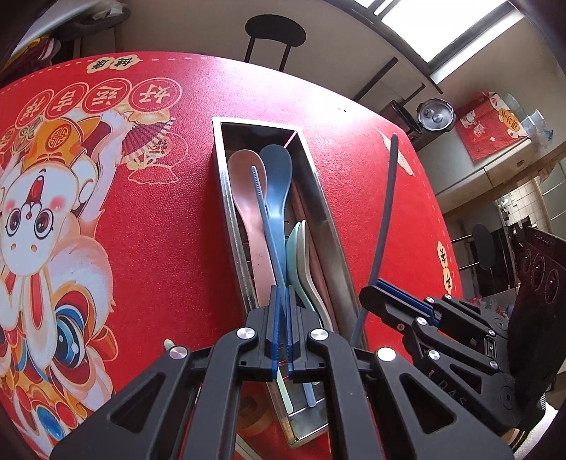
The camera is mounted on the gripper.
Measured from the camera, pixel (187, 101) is 21.6 cm away.
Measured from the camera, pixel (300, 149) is 21.2 cm away.
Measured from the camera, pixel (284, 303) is 11.4 cm away.
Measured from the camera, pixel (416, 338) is 9.6 cm away.
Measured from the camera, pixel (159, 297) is 14.3 cm away.
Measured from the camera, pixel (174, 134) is 19.4 cm away.
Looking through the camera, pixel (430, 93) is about 103.2 cm away.
